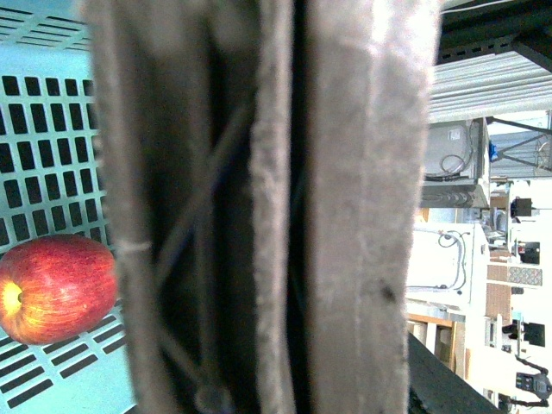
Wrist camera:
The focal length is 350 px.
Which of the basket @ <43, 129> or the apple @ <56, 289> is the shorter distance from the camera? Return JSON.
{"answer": "apple"}
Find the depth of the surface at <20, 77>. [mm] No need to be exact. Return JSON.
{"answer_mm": 237}
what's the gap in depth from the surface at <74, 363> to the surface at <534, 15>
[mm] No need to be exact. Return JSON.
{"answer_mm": 312}
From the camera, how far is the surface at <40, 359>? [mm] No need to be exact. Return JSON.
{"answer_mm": 249}
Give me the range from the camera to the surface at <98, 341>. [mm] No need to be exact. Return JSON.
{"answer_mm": 274}
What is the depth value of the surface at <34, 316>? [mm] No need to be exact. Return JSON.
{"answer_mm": 207}
